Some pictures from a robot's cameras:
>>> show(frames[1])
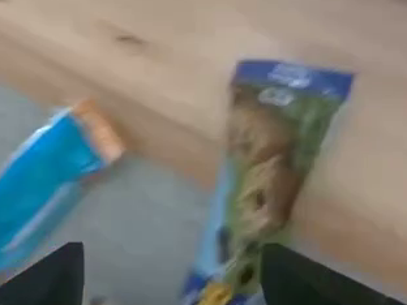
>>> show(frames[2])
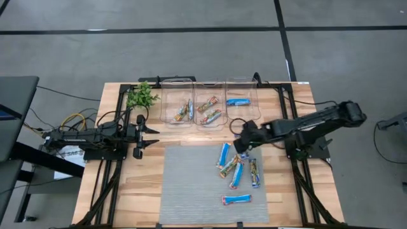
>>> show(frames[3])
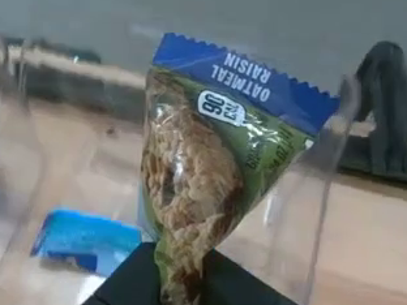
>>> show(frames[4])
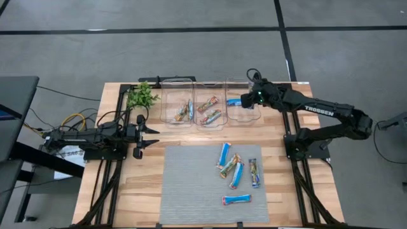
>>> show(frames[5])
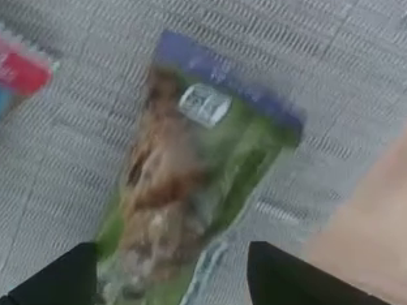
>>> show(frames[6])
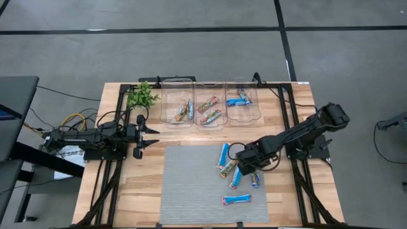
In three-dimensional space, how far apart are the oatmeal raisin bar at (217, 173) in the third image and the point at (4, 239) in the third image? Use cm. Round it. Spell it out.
twenty-three centimetres
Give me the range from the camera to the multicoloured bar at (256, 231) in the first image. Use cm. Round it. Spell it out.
sixteen centimetres
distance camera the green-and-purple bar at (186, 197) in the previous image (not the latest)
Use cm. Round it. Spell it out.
eleven centimetres
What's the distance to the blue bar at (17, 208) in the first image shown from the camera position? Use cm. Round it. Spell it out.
eighteen centimetres
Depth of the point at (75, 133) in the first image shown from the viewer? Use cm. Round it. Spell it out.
seventeen centimetres
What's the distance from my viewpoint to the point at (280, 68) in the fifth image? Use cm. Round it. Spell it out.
twelve centimetres
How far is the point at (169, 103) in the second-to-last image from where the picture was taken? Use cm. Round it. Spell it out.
ten centimetres
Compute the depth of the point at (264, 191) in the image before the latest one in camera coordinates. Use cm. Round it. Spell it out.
thirteen centimetres
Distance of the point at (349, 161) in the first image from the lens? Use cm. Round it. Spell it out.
eighteen centimetres
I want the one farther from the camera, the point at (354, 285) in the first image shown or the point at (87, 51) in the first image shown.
the point at (87, 51) in the first image shown
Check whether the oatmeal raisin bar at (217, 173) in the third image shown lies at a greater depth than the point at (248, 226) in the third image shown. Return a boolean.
false
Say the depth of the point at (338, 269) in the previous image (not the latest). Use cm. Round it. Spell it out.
fifteen centimetres
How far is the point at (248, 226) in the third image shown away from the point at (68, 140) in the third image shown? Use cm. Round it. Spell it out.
fifteen centimetres
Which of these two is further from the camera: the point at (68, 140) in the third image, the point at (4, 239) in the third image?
the point at (68, 140) in the third image
